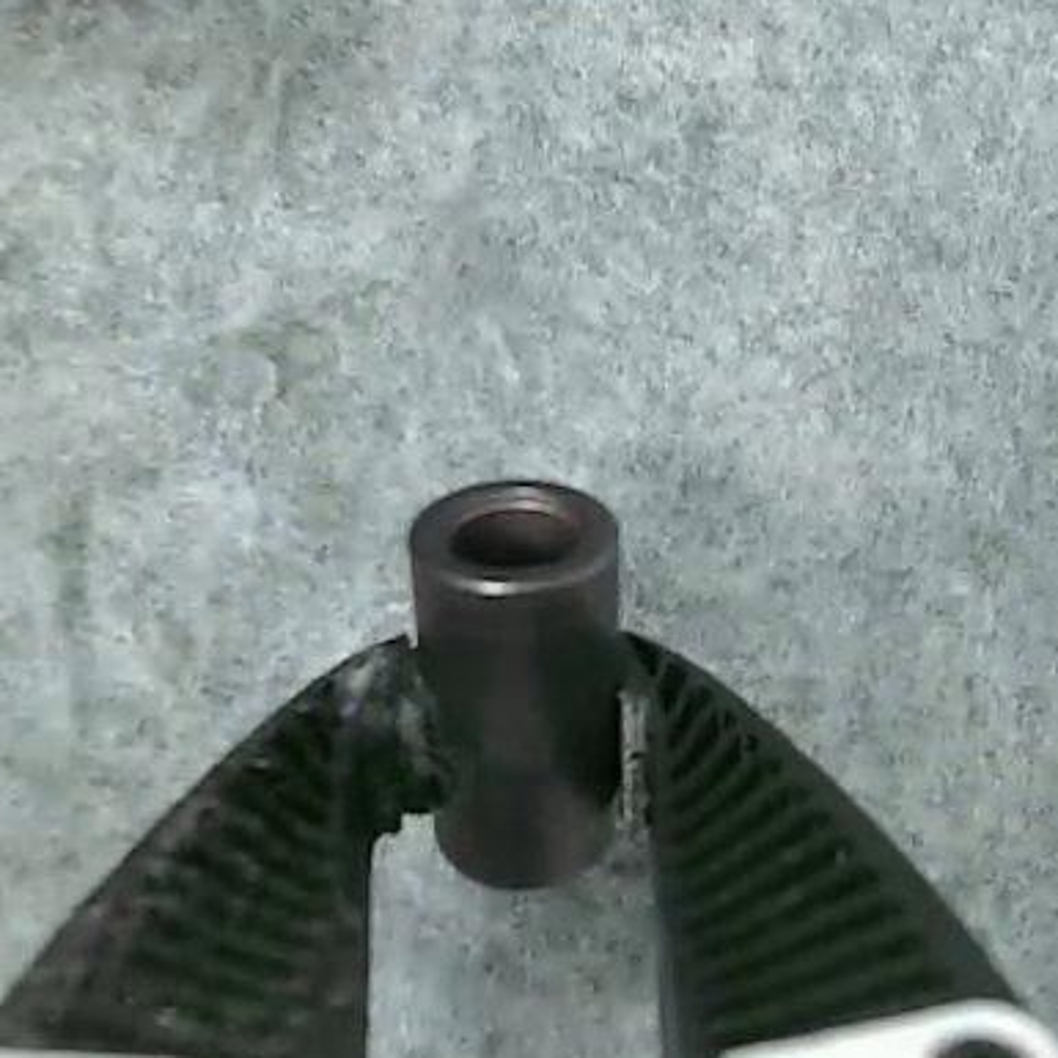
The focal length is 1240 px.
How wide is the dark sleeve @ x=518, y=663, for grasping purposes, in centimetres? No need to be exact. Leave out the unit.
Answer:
2
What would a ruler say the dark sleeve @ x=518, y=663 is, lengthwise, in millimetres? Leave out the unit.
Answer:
42
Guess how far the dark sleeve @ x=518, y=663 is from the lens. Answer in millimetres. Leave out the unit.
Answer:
114
